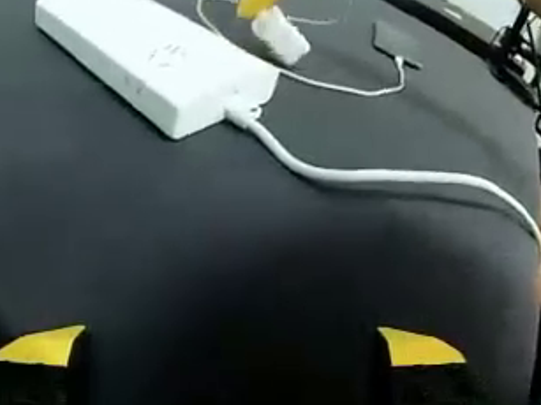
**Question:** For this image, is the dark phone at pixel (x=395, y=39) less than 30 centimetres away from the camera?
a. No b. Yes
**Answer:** a

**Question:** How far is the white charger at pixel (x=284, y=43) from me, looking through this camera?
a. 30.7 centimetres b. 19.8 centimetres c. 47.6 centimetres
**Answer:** a

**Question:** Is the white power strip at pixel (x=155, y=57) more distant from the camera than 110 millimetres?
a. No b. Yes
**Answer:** b

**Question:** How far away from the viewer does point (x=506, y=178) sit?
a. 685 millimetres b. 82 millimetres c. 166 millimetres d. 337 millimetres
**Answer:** d

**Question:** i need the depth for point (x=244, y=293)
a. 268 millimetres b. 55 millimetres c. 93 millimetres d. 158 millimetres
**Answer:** d

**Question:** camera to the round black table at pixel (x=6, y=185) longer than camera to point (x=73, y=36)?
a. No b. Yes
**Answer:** a

